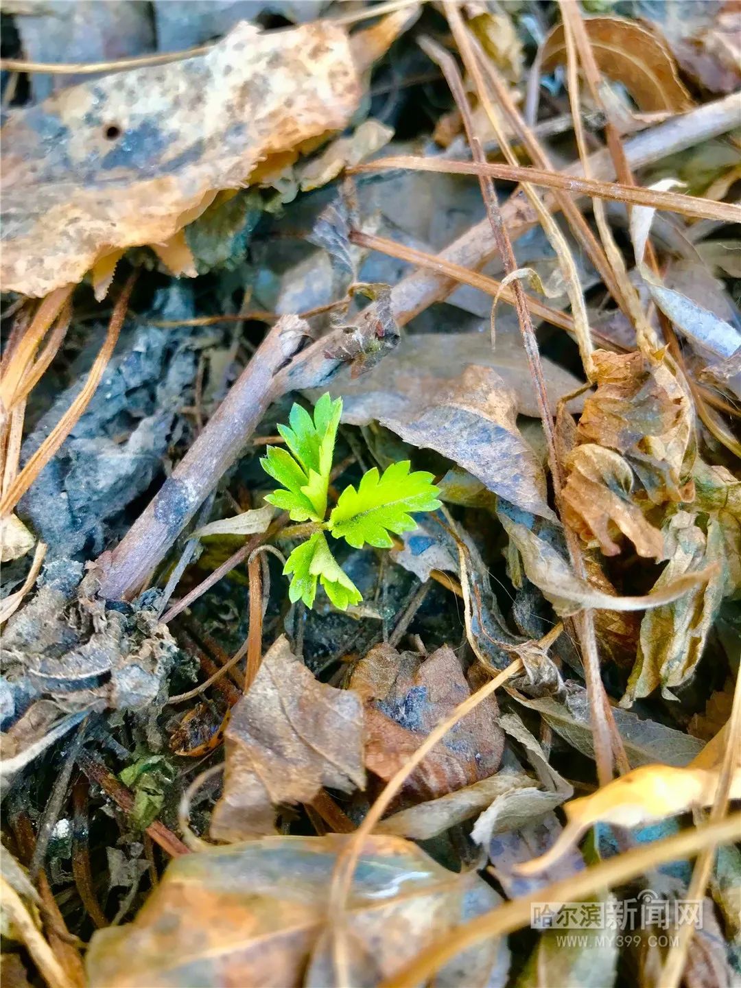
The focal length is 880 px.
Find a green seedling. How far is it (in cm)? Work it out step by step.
Position in the image: (350, 507)
Opposite edges: (318, 400), (359, 600)
Apparent span = √((359 - 318)² + (600 - 400)²) = 204 px
True span ≈ 2.5 cm
Distance = focal length · true span / apparent span = 880 · 2.5 / 204 = 10.8 cm
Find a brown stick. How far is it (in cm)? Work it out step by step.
Position in the image: (201, 464)
Opposite edges: (110, 599), (300, 320)
Apparent span = √((300 - 110)² + (599 - 320)²) = 338 px
True span ≈ 4.2 cm
Distance = focal length · true span / apparent span = 880 · 4.2 / 338 = 10.9 cm
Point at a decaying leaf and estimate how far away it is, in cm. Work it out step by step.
Position in the image: (440, 370)
Opposite edges: (312, 392), (577, 379)
Apparent span = √((577 - 312)² + (392 - 379)²) = 265 px
True span ≈ 3.6 cm
Distance = focal length · true span / apparent span = 880 · 3.6 / 265 = 12.0 cm
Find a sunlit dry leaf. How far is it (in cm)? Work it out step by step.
Position in the image: (576, 588)
Opposite edges: (499, 519), (680, 596)
Apparent span = √((680 - 499)² + (596 - 519)²) = 197 px
True span ≈ 2.3 cm
Distance = focal length · true span / apparent span = 880 · 2.3 / 197 = 10.3 cm
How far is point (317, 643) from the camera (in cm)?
11.3
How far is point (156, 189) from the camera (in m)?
0.115
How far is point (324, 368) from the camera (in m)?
0.112
